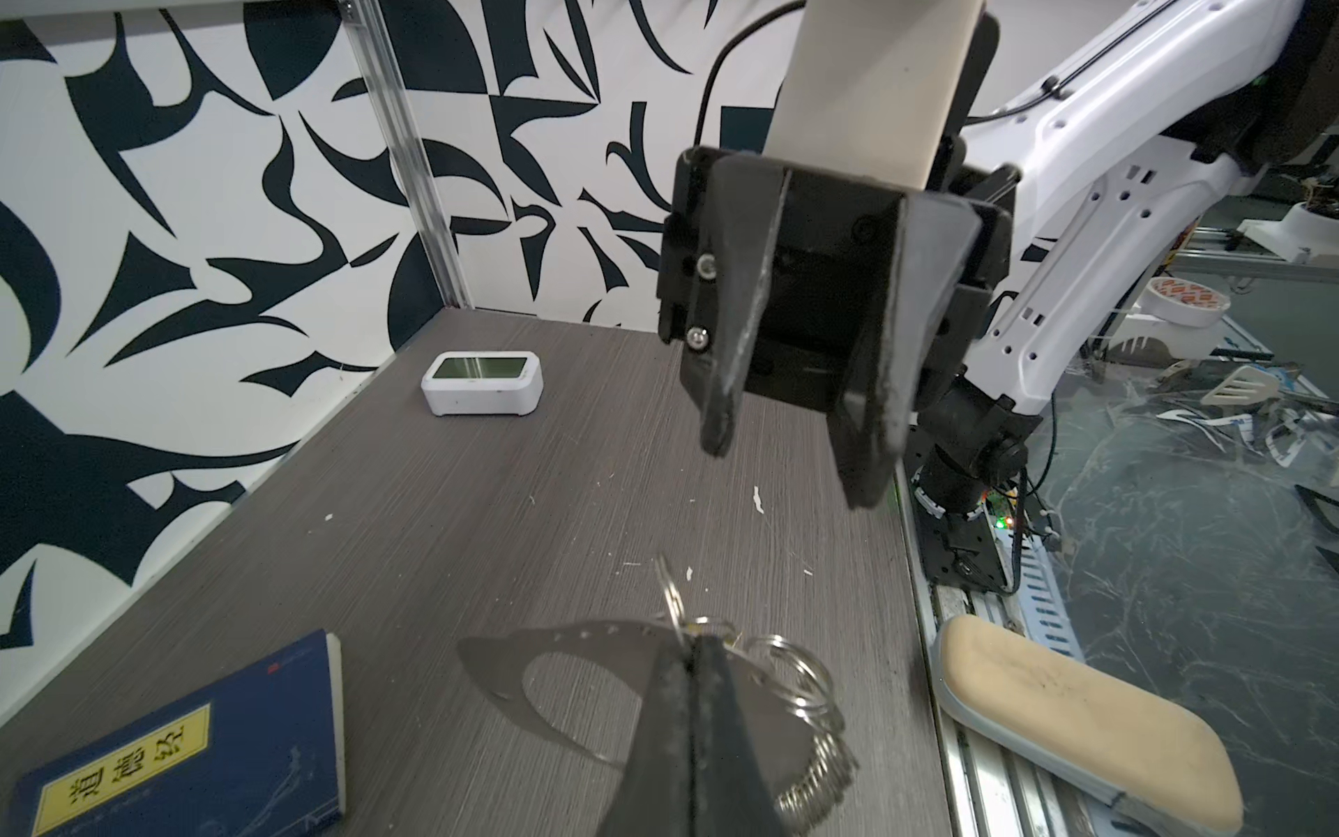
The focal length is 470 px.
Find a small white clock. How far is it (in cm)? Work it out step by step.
Pixel: (471, 381)
Edges: (421, 383), (542, 382)
Span in the image = √((542 - 421)² + (383 - 382)²) = 121 px
True span ≈ 14.6 cm
Depth = focal length · true span / span in the image = 470 · 14.6 / 121 = 56.7 cm
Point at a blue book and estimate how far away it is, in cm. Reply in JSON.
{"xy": [230, 765], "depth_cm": 32.9}
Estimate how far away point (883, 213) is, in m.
0.134
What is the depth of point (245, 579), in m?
0.445
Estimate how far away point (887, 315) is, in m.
0.099
